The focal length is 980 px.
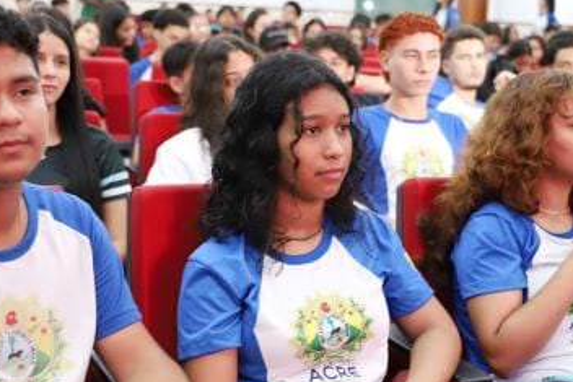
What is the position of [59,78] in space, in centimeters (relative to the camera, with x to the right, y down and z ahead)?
(-57, -28, 252)

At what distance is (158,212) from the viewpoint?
176 centimetres

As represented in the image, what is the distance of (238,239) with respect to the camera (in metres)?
1.65

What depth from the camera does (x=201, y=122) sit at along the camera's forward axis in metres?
2.93

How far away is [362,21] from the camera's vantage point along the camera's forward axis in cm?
1241

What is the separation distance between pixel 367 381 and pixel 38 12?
61.4 inches

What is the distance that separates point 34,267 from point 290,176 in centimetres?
47

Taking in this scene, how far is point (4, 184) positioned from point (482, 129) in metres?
0.99

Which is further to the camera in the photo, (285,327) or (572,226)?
(572,226)

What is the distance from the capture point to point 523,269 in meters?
1.81

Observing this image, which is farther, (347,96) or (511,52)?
(511,52)

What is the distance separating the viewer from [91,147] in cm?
253

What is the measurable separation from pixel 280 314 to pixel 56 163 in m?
1.10

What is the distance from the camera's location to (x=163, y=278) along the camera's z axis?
1.76 meters

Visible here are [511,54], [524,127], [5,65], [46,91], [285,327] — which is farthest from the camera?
[511,54]

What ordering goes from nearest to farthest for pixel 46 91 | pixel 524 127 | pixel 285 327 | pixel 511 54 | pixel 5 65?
1. pixel 5 65
2. pixel 285 327
3. pixel 524 127
4. pixel 46 91
5. pixel 511 54

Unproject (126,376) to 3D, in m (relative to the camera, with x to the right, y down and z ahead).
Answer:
(-0.25, 0.28, 1.50)

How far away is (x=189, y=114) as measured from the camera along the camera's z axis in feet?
9.91

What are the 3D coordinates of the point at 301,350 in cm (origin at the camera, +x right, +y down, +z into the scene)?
(2, 26, 157)

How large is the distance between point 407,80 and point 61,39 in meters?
1.25

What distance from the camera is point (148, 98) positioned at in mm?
4373

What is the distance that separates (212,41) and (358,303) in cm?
160

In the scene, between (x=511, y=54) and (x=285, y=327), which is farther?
(x=511, y=54)
